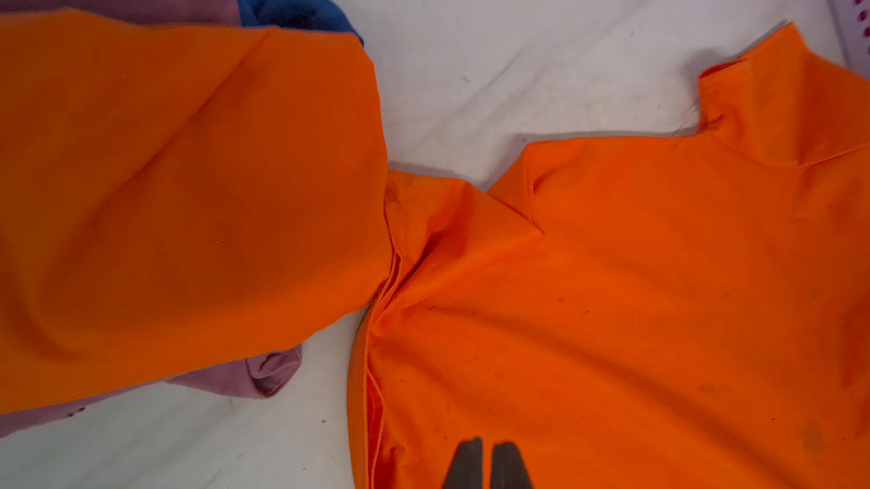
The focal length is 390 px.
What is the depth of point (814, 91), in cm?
34.1
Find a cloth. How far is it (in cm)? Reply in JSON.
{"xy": [197, 152], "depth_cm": 18.6}
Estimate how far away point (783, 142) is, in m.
0.34
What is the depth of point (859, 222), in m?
0.32
